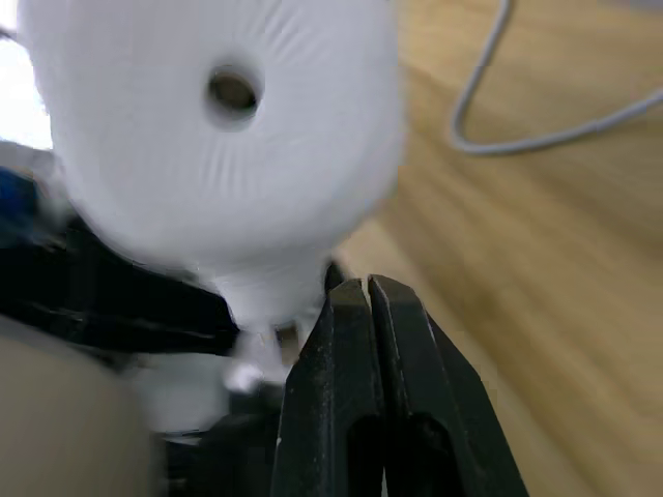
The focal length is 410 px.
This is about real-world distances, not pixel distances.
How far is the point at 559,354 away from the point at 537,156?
14.0 centimetres

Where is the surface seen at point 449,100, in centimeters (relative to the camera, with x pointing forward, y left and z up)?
(37.1, -11.0, 13.7)

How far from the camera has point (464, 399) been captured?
61 millimetres

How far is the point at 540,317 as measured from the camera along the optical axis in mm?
257

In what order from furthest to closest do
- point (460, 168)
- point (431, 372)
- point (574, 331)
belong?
point (460, 168) > point (574, 331) > point (431, 372)

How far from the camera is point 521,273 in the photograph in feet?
0.90

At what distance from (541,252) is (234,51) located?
25.8cm

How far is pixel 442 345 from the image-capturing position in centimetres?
6.9

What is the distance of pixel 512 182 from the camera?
299 mm

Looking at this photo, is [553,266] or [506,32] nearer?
[553,266]

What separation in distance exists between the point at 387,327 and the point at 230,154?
0.130 ft

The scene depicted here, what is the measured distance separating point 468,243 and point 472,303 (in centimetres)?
4.7

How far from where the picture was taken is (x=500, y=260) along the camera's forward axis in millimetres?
286

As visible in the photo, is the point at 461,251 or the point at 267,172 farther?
the point at 461,251

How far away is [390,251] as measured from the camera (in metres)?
0.36

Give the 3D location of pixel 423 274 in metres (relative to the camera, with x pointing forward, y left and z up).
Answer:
(0.330, -0.076, -0.022)

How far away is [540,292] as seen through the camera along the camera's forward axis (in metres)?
0.26

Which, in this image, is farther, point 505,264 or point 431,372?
point 505,264

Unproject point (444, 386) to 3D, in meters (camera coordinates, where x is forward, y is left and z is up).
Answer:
(0.061, -0.017, -0.021)

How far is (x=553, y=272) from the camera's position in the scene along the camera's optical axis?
0.849 ft

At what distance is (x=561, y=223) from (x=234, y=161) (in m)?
0.26

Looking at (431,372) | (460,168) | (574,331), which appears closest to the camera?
(431,372)

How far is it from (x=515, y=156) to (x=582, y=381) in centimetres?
16.4
